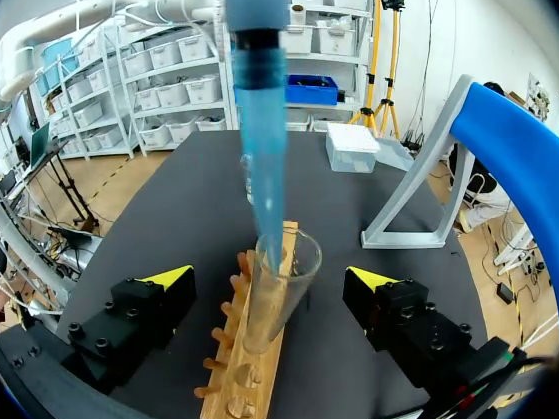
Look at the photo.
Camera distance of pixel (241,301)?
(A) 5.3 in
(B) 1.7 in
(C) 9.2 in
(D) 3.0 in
C

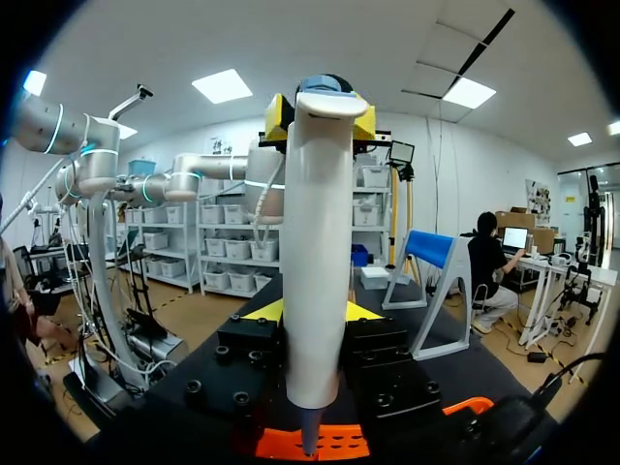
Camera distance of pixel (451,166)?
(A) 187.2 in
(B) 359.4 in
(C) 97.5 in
C

